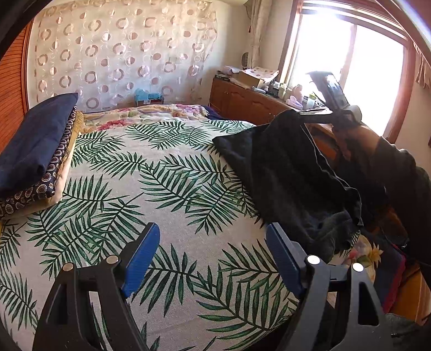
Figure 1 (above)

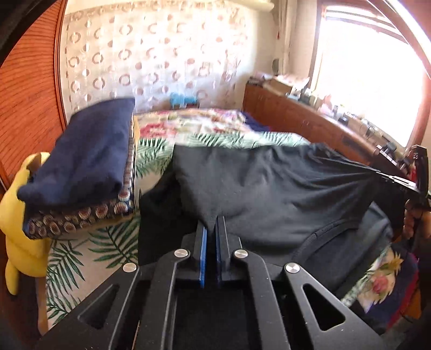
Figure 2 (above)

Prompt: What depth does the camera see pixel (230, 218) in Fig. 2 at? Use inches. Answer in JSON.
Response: {"result_in": 8.3}

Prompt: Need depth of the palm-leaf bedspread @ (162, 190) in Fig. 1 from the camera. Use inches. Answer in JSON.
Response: {"result_in": 9.2}

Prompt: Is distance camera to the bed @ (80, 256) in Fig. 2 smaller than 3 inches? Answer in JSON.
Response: {"result": false}

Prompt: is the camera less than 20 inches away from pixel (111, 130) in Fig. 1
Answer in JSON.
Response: {"result": true}

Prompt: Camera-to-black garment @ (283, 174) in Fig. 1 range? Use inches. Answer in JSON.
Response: {"result_in": 11.5}

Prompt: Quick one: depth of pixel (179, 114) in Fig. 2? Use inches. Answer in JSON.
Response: {"result_in": 47.8}

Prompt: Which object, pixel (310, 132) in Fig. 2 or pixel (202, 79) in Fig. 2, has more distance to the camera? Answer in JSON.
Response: {"result": "pixel (202, 79) in Fig. 2"}

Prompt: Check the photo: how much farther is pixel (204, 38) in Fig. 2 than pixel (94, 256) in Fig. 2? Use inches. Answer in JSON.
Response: {"result_in": 49.7}

